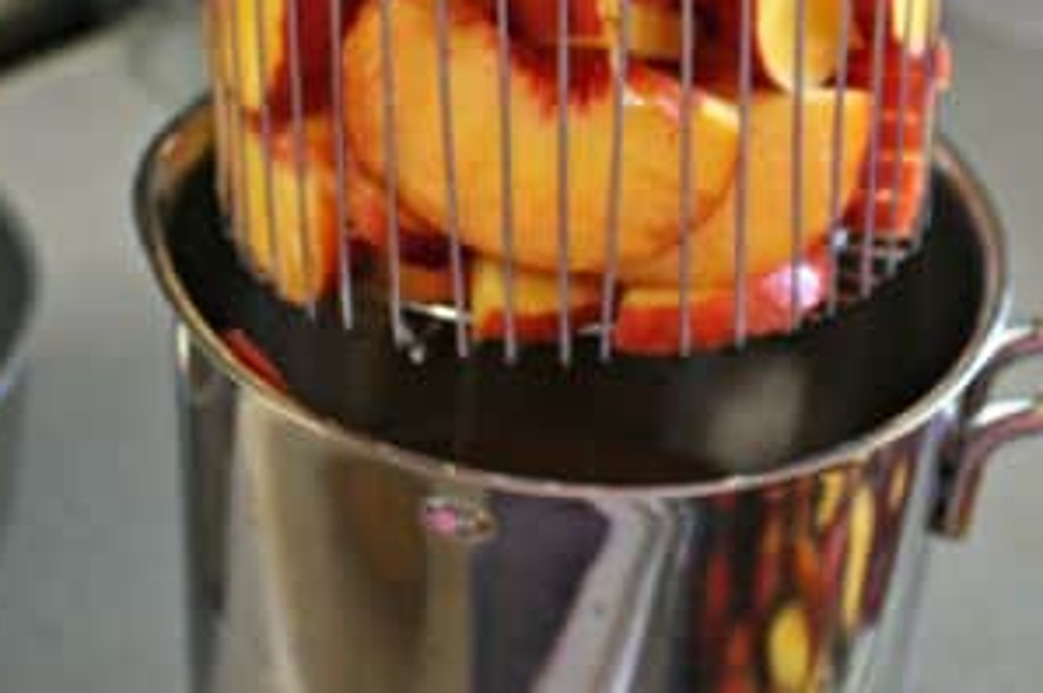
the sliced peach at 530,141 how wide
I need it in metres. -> around 0.036 m
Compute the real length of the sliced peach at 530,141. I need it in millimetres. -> around 69 mm
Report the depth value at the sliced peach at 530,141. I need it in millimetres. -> around 675 mm
